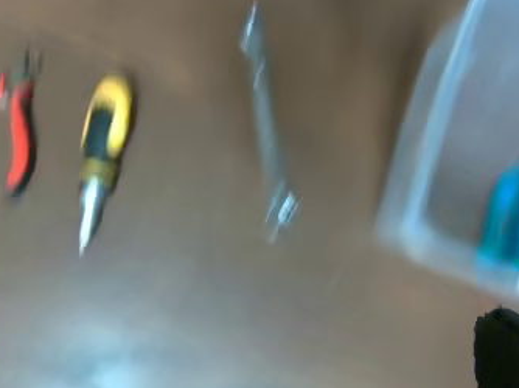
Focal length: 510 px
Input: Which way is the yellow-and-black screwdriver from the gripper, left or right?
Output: Left.
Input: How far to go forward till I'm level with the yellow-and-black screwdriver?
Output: 0.252 m.
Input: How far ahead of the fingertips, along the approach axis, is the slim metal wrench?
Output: 0.274 m.
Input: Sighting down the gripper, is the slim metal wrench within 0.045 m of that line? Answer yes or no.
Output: No.
